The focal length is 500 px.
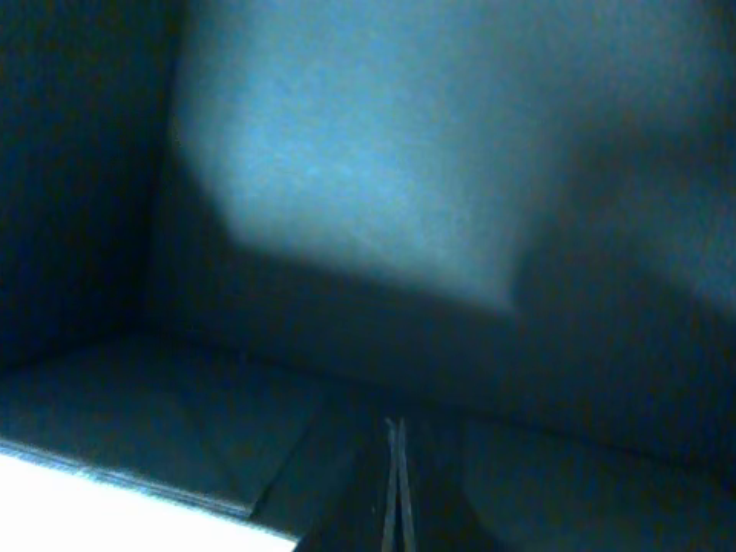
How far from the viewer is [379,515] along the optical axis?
0.063 meters

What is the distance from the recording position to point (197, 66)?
16.8 cm

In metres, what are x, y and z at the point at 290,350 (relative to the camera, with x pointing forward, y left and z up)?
(0.173, 0.026, -0.026)

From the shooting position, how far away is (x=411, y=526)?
6.0 centimetres

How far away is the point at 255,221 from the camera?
171 millimetres

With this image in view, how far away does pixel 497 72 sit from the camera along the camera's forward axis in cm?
15.1

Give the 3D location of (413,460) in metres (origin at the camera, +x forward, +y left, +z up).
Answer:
(0.076, -0.007, -0.028)

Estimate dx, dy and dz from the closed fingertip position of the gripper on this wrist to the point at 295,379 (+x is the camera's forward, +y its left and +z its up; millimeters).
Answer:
(74, 29, 0)

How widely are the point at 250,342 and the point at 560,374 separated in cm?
10.5

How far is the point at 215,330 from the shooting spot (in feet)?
0.582

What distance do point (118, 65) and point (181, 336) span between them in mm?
90

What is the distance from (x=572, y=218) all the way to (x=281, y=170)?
3.76 inches

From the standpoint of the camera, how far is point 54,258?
0.145 m

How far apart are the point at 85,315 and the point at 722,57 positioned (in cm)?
20.8

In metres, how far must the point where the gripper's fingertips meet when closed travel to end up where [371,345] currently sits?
0.075

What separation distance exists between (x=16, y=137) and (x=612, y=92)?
164 mm

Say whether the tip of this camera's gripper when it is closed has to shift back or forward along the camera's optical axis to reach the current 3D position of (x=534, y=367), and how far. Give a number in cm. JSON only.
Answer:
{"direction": "forward", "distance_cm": 6.5}

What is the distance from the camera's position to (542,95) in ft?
0.491

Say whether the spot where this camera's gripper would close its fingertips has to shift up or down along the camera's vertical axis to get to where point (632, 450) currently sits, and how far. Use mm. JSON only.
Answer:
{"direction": "down", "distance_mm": 23}

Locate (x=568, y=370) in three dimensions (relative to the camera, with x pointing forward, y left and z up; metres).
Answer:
(0.159, -0.065, -0.031)

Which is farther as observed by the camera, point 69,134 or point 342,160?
point 342,160

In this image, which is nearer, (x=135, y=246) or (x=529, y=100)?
(x=529, y=100)

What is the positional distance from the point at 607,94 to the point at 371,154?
74mm

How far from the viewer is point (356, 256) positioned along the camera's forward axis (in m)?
0.166

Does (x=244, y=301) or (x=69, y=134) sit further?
(x=244, y=301)
